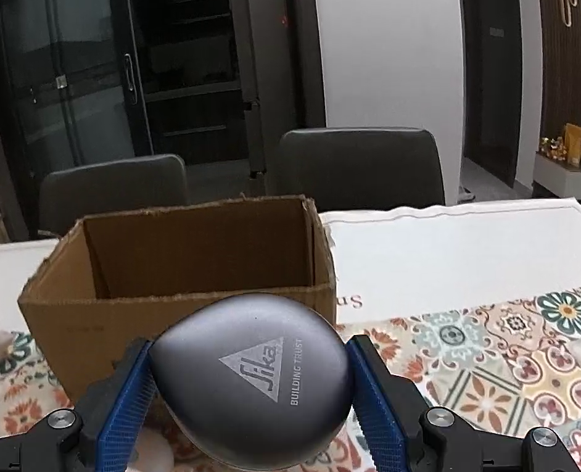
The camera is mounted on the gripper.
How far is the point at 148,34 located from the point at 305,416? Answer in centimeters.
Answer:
approximately 359.2 cm
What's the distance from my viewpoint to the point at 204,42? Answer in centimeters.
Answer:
approximately 300.1 cm
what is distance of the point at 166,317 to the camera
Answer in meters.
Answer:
approximately 0.229 m
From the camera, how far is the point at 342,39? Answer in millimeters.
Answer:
approximately 1270 mm
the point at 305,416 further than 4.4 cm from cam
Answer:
yep
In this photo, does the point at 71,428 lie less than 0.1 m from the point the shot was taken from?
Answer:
yep
